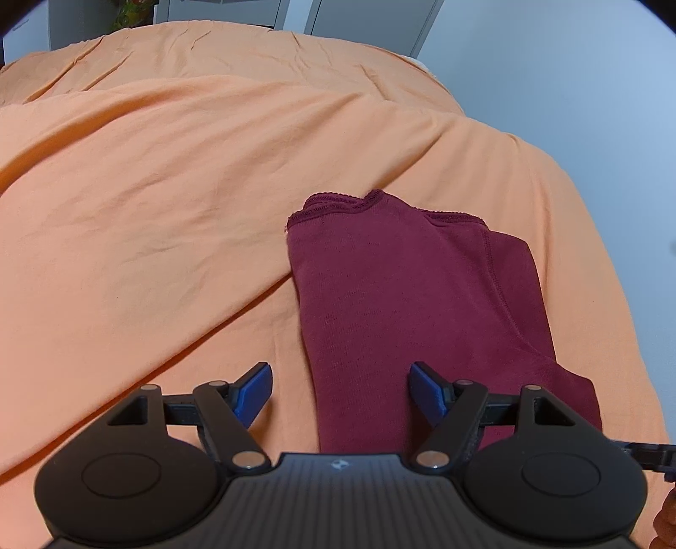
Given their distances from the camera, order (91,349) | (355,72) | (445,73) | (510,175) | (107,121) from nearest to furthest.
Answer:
(91,349), (107,121), (510,175), (355,72), (445,73)

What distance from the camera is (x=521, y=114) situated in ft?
4.793

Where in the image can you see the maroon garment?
(402, 304)

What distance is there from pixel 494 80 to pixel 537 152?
5.493ft

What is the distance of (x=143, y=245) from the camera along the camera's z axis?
0.204m

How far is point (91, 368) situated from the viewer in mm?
146

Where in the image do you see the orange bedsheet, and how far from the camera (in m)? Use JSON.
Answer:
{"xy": [169, 211], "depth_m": 0.227}

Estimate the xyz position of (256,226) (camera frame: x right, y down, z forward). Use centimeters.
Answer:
(-6.6, -5.4, 24.4)

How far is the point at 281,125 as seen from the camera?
31.9 centimetres

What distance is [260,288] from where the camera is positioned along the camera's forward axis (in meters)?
0.209

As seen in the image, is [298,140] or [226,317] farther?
[298,140]

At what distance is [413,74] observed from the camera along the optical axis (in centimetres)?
89.8

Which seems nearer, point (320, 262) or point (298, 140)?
point (320, 262)

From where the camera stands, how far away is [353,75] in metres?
0.736

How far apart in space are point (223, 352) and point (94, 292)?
0.108 meters

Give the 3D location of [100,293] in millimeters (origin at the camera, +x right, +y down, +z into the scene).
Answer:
(-165, -1, 175)

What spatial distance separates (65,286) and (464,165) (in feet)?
1.494

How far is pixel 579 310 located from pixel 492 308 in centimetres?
22.2

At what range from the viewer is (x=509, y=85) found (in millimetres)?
1468
